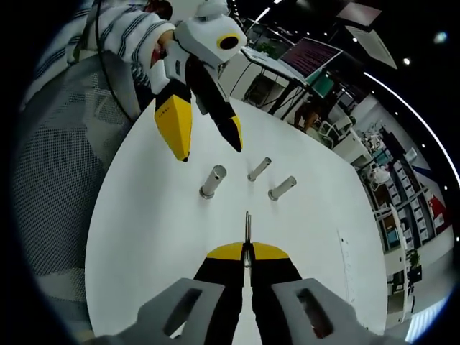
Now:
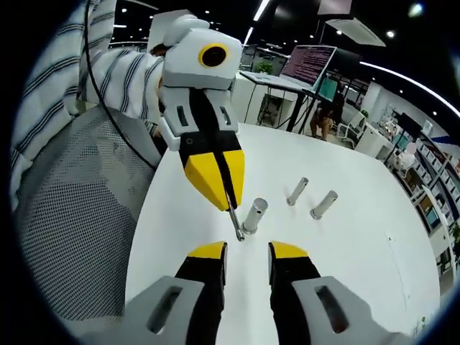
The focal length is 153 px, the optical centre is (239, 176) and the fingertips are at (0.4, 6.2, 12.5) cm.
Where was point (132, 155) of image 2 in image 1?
[114, 107]
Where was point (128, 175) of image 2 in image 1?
[106, 126]
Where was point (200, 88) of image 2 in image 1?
[202, 60]
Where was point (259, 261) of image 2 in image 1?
[210, 225]
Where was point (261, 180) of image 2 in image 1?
[225, 150]
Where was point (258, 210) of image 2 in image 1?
[216, 175]
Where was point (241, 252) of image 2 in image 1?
[195, 214]
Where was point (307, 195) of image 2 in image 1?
[268, 176]
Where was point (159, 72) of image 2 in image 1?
[161, 31]
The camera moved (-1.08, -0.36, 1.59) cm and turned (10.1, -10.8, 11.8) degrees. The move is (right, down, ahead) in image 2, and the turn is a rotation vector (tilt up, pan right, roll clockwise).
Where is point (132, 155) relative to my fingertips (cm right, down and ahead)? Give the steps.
In image 1: (114, 107)
Lens distortion: too large to triangulate
Depth by eye ≈ 23.3 cm
Right of the camera ≈ -20.1 cm
Down from the camera ≈ -3.9 cm
Offset = (right, down, depth) - fingertips = (-20.1, -3.9, 23.3) - (0.4, 6.2, 12.5) = (-20.5, -10.1, 10.8) cm
Would the fingertips close on that exact spot? no
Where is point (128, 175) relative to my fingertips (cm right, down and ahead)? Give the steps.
In image 1: (106, 126)
Lens distortion: too large to triangulate
Depth by eye ≈ 22.3 cm
Right of the camera ≈ -20.2 cm
Down from the camera ≈ -0.2 cm
Offset = (right, down, depth) - fingertips = (-20.2, -0.2, 22.3) - (0.4, 6.2, 12.5) = (-20.6, -6.4, 9.8) cm
Would the fingertips close on that exact spot? no
